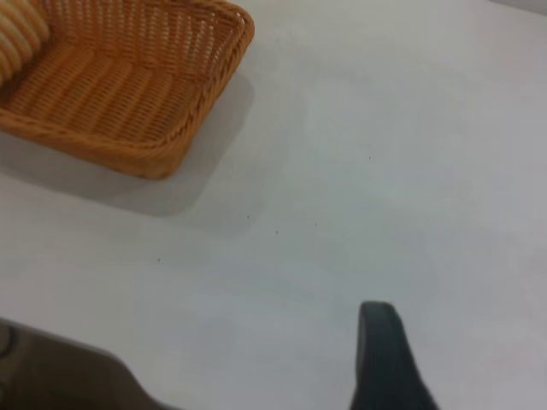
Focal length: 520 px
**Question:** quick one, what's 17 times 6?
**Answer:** 17 times 6 is 102.

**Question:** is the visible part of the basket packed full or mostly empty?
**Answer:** mostly empty

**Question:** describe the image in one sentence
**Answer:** A brown woven basket with a ridged tan item in it sits on a whitish surface, with dark gripper parts at the bottom edge.

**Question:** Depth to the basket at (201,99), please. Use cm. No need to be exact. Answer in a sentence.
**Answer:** It's about 43 cm away.

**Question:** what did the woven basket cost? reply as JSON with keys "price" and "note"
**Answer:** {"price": null, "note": "can't tell the price from a photo"}

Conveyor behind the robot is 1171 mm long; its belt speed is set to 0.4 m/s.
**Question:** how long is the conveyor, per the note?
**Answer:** 1171 mm

